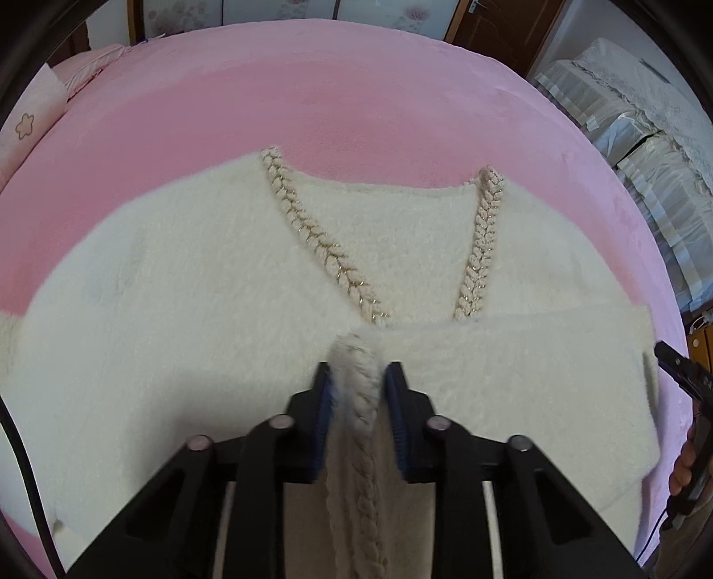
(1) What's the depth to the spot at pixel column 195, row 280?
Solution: Around 14.1 cm.
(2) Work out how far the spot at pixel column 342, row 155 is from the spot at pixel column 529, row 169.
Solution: They're about 28.6 cm apart.
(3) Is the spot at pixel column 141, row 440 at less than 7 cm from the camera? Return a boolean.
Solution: False
